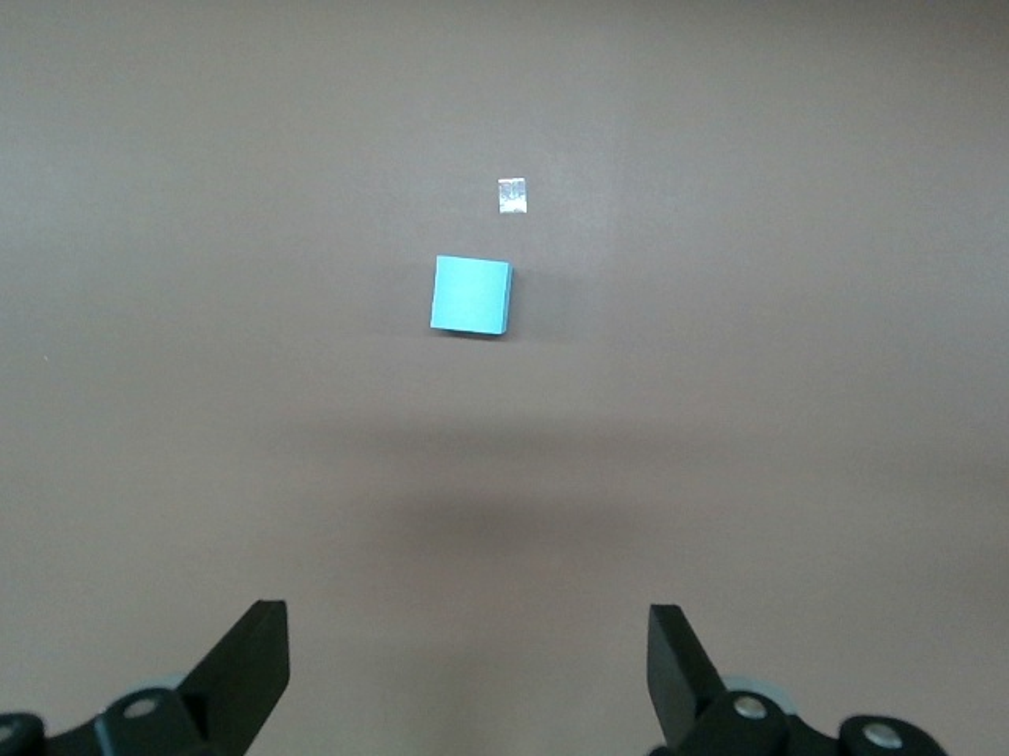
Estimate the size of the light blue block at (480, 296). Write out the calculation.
Actual size ~ 6.7 cm
Opposite edges: (433, 291), (508, 299)
Size in pixels = sqrt((508 - 433)**2 + (299 - 291)**2) = 75 px
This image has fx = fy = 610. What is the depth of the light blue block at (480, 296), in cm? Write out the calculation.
Depth = focal length * actual size / size in pixels = 610 * 6.7 / 75 = 54.5 cm
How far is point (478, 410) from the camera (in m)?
0.59
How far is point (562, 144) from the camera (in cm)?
55.1
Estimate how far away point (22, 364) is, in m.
0.59
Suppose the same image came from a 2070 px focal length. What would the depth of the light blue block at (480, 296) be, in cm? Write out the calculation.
Depth = focal length * actual size / size in pixels = 2070 * 6.7 / 75 = 184.9 cm
